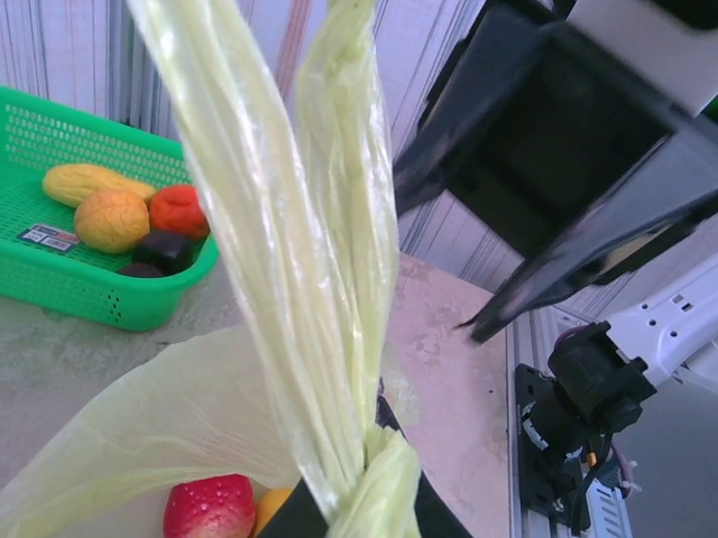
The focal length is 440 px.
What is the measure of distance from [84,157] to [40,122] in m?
0.061

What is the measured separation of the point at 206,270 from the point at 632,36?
35.5 cm

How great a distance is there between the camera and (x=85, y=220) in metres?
0.459

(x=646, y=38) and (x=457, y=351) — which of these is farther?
(x=457, y=351)

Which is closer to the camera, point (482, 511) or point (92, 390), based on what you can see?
point (92, 390)

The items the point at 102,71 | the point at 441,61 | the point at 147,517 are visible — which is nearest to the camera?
the point at 147,517

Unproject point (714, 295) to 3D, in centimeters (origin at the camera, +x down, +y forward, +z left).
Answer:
(2.5, 37.4, -31.1)

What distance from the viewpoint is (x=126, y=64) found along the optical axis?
727 millimetres

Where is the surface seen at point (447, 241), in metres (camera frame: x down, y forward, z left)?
(-0.043, 0.764, -0.161)

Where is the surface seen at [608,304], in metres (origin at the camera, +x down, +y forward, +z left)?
(0.065, 0.740, -0.433)

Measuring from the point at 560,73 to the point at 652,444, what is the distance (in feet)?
1.996

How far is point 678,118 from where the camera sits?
13.4 centimetres

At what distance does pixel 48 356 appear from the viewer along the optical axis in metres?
0.381

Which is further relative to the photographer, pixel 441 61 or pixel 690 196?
pixel 441 61

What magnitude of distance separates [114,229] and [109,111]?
410mm

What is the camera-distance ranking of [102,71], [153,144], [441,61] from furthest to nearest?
[102,71] > [441,61] > [153,144]

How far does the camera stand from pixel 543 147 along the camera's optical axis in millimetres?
146

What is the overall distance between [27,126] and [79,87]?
0.179 metres

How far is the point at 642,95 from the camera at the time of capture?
0.132m

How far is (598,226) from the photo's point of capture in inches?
4.84

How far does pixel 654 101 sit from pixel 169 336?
17.07 inches

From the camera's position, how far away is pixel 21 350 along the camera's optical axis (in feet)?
1.241

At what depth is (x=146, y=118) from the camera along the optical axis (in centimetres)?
78.4
